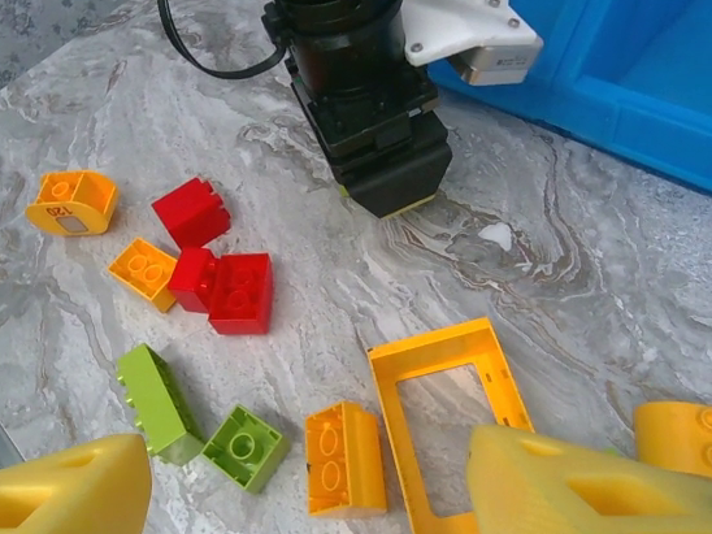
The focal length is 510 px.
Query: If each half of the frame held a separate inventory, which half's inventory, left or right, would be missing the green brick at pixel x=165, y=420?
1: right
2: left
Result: 1
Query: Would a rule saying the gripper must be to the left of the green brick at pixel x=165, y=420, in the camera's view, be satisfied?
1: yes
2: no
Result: 2
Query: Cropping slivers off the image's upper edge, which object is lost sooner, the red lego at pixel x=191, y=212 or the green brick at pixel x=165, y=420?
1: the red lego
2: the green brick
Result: 1
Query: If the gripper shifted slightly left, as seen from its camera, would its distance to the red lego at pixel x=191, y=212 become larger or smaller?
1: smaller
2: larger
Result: 1
